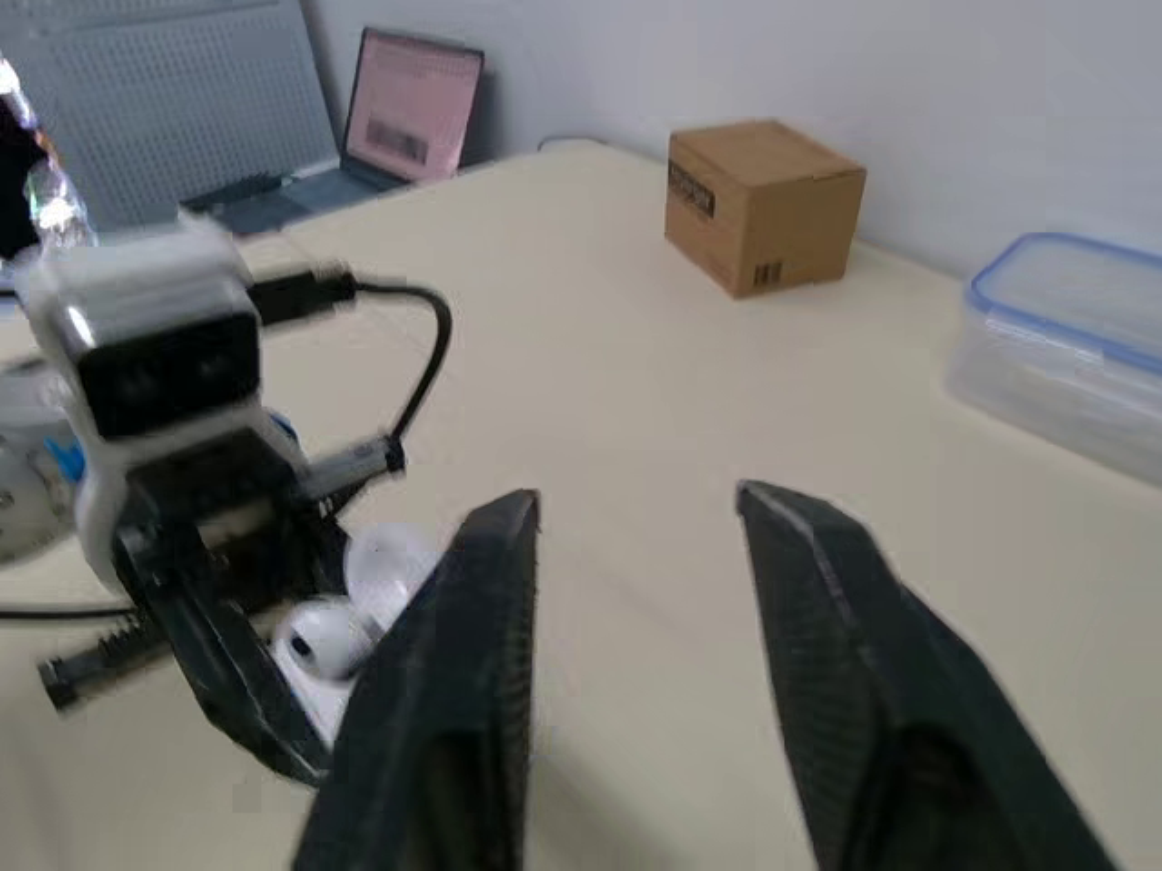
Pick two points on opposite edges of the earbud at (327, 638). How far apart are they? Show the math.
Physical span ≈ 1.6 cm
Endpoints: (300, 666), (355, 611)
Span in pixels = √((355 − 300)² + (666 − 611)²) = 78 px
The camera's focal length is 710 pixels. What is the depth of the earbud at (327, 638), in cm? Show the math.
Depth = focal length × physical span / span in pixels = 710 × 1.6 / 78 = 14.6 cm
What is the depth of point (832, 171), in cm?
53.0
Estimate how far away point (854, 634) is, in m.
0.06
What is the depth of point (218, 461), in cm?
18.8
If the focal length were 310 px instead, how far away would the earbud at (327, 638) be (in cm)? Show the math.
Depth = focal length × physical span / span in pixels = 310 × 1.6 / 78 = 6.4 cm
